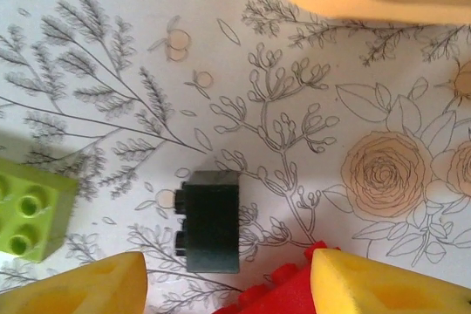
[INFO] L/R of the green lego @ (8,207) w.r.t. gripper: left
[INFO] the green lego @ (8,207) forward distance from tips along the gripper's axis (mm): 40
